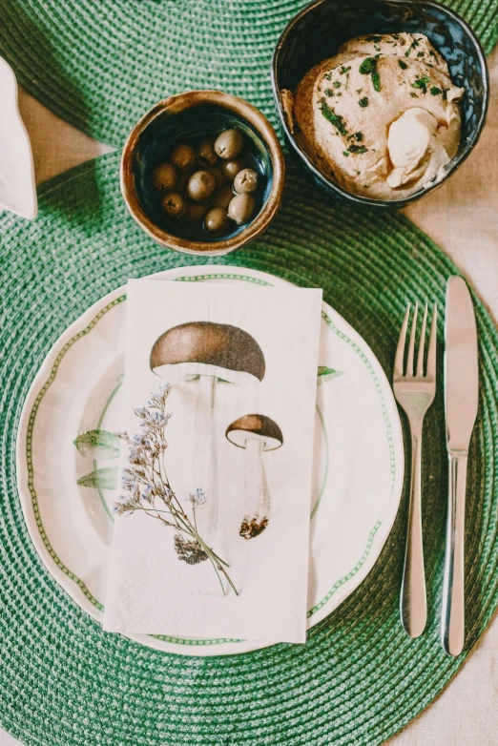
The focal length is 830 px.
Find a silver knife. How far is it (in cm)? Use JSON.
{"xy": [458, 451], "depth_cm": 51.5}
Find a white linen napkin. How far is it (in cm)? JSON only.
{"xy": [216, 463], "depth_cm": 51.0}
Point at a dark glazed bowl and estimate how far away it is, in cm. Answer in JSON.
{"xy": [191, 129], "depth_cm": 50.4}
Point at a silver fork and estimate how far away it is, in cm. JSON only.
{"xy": [416, 409], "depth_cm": 51.7}
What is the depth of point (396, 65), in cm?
47.6
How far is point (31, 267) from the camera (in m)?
0.53
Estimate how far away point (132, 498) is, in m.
0.50
